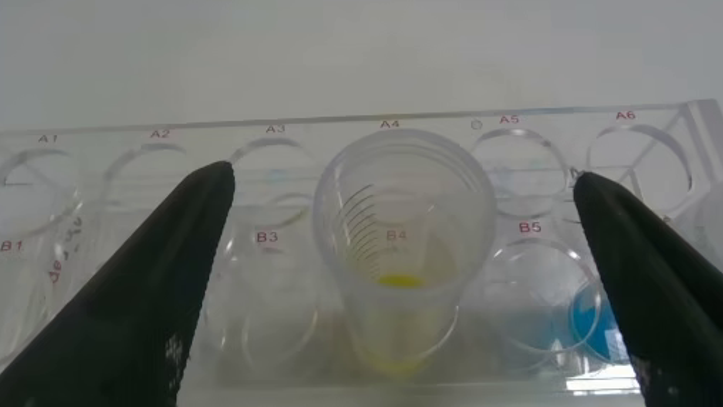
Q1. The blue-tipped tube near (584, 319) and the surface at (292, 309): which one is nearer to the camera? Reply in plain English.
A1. The blue-tipped tube near (584, 319) sits closer.

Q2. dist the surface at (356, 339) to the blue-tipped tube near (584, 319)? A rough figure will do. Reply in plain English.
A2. About 8 cm apart.

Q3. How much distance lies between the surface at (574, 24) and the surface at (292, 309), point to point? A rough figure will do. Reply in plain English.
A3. Somewhere around 22 cm.

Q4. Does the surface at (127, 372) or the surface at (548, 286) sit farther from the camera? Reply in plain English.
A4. The surface at (548, 286) is the farther one.

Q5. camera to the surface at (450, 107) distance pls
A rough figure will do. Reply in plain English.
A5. Looks like 24 cm.

